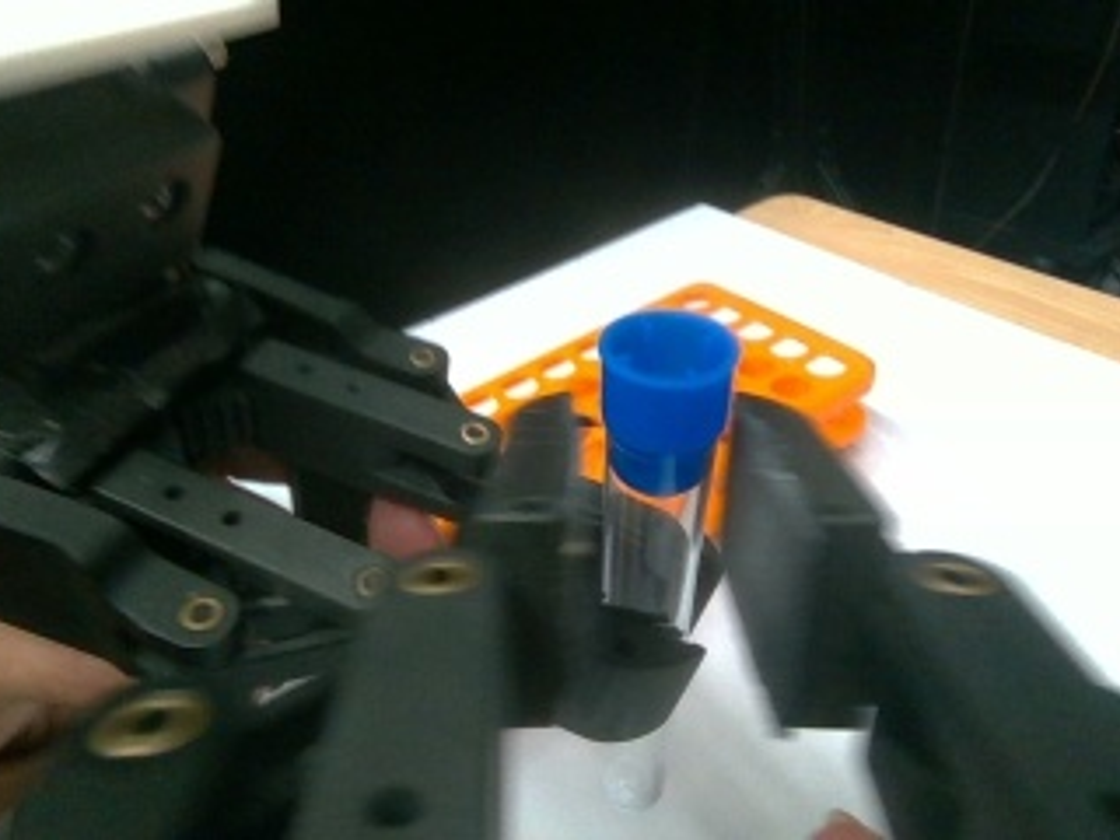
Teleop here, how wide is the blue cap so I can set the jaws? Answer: around 12 mm
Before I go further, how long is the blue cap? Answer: around 19 mm
